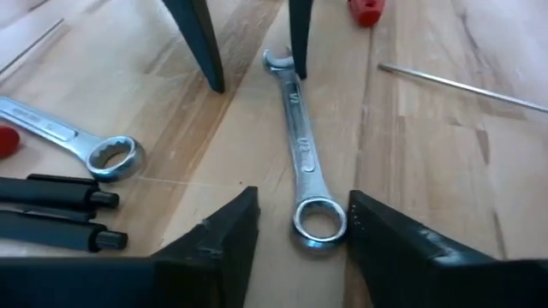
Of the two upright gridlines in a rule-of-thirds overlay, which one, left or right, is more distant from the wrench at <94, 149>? right
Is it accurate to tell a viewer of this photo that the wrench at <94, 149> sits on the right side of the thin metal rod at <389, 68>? no
